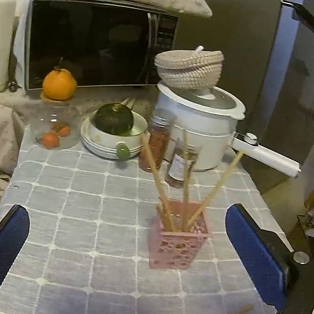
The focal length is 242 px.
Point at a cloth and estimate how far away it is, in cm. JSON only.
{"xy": [70, 237], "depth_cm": 39.0}
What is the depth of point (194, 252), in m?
0.341
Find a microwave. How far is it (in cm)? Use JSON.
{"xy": [95, 41], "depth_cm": 61.6}
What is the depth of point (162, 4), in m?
0.616
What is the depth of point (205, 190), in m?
0.554
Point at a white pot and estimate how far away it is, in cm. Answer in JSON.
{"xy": [201, 127], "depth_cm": 53.6}
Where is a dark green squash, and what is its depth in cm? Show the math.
Location: (115, 119)
Edge pixels: (94, 113), (133, 123)
Span in pixels = √((133 − 94)² + (123 − 113)²) = 40 px
Real span ≈ 10.2 cm
Distance = focal length × real span ÷ span in pixels = 242 × 10.2 ÷ 40 = 61.7 cm
